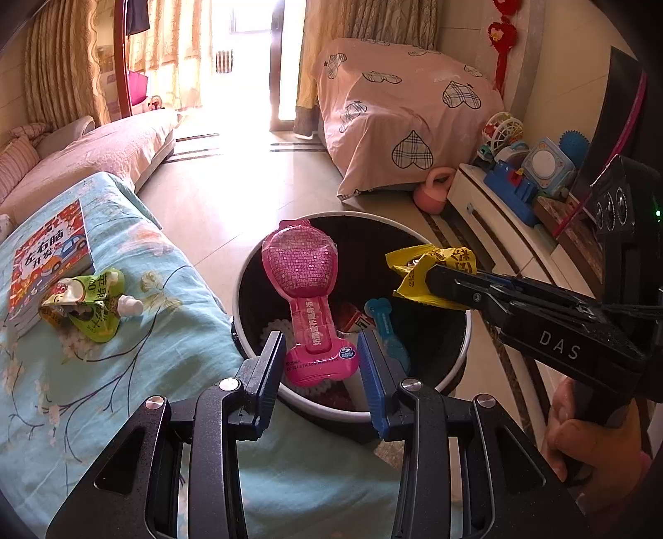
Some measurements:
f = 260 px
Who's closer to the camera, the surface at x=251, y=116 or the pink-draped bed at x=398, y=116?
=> pink-draped bed at x=398, y=116
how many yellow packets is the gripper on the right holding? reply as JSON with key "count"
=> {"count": 1}
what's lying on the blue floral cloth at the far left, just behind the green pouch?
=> a red and white book
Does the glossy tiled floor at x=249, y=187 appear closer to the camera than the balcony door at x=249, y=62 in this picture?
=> yes
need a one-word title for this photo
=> Tidying
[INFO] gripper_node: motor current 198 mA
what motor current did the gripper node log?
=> The gripper node logged a motor current of 198 mA.
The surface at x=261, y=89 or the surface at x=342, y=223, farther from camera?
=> surface at x=261, y=89
